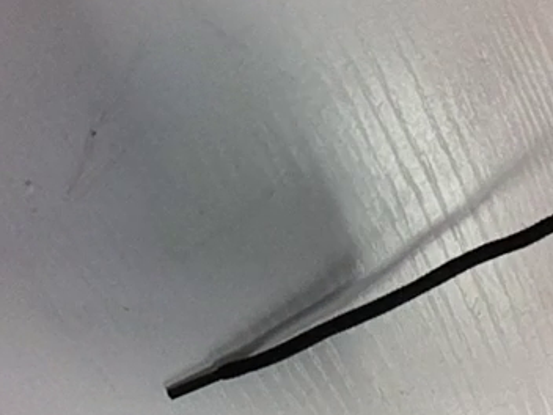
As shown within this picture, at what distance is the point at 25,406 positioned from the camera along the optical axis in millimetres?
151

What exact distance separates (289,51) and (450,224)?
6.0 cm

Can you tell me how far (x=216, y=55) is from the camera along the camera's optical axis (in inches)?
4.70

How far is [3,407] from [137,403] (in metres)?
0.047

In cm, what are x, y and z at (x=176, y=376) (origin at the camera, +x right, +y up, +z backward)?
(-2.8, -4.9, -14.7)

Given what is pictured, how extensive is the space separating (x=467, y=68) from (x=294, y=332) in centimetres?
8.2

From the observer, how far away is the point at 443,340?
146 millimetres

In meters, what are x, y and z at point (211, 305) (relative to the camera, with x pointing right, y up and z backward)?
(-0.017, -0.026, -0.140)

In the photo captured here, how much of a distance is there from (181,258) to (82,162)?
35mm

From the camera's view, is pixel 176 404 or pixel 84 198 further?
pixel 176 404

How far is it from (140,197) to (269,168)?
33mm

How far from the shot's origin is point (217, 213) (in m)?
0.132

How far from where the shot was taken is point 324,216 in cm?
13.3

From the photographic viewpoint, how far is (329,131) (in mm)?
126

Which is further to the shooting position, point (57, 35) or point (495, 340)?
point (495, 340)

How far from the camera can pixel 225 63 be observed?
12.0 centimetres

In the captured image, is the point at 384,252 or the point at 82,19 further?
the point at 384,252

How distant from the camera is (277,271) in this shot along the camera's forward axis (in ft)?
0.450

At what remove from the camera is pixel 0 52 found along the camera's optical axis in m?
0.116

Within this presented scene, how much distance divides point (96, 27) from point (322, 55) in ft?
0.176

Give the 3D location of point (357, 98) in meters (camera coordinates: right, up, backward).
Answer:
(0.019, 0.026, -0.124)
